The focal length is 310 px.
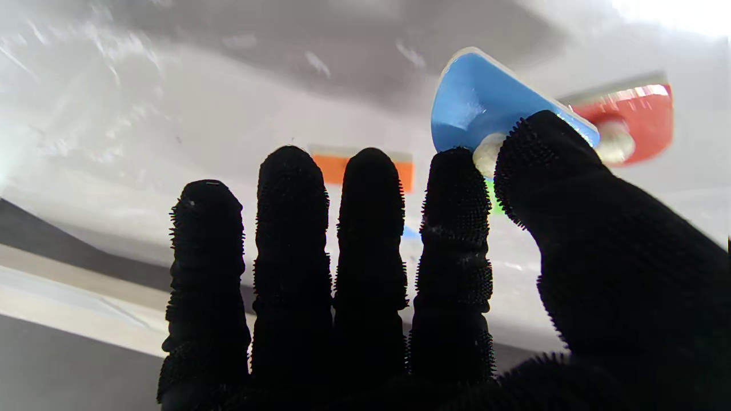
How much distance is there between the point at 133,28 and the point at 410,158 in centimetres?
12.5

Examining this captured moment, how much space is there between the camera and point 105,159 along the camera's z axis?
22.3cm

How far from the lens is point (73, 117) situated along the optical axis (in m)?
0.18

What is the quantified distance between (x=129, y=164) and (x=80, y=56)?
0.343 ft

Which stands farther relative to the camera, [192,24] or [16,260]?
[16,260]

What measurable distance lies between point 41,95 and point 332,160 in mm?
162

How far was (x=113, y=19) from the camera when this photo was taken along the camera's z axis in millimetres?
115

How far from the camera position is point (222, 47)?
11.8cm

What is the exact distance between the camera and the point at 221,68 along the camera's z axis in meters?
0.13

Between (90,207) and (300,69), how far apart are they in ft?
1.14

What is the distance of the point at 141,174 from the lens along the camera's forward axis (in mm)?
235

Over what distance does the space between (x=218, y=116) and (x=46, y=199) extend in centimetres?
33.5

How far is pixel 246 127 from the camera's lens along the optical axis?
6.25 inches

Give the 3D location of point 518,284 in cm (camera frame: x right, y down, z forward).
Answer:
(14.7, 7.0, 29.0)

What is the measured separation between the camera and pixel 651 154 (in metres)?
0.12

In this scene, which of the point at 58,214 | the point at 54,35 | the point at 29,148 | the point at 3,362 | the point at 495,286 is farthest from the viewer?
the point at 3,362

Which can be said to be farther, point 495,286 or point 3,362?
point 3,362

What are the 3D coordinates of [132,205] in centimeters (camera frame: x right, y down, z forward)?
(-22.1, -0.4, 30.0)

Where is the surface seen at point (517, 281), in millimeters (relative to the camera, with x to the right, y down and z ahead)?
(143, 66, 285)

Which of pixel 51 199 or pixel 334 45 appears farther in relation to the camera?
pixel 51 199

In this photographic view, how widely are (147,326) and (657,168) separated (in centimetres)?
66.7

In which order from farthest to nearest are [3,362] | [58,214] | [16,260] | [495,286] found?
1. [16,260]
2. [3,362]
3. [58,214]
4. [495,286]

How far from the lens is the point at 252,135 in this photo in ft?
0.54
